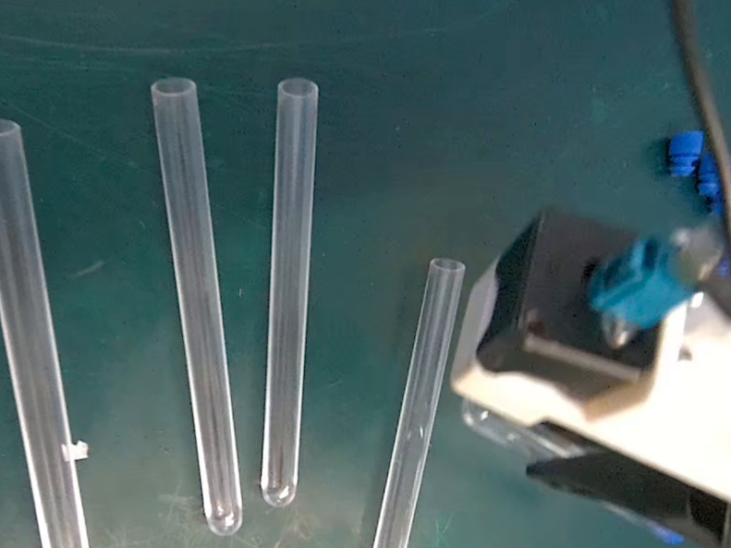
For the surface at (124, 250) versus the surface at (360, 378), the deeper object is the surface at (360, 378).
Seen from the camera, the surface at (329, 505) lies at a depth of 25 cm.
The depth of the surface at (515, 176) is 32 cm.
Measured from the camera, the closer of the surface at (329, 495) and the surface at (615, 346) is the surface at (615, 346).
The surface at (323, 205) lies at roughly 25 cm from the camera.
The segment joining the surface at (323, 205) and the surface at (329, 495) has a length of 11 cm.
